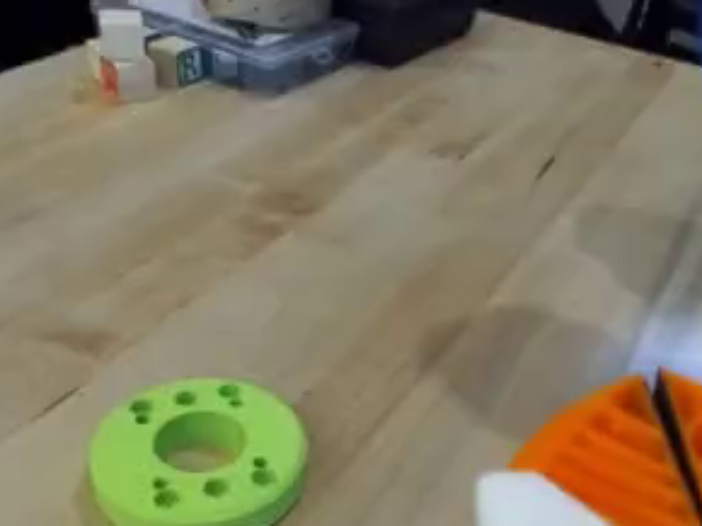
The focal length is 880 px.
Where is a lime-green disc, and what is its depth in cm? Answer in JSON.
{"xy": [197, 454], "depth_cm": 38.7}
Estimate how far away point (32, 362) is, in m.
0.427
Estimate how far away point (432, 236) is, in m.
0.570
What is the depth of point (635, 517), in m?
0.133
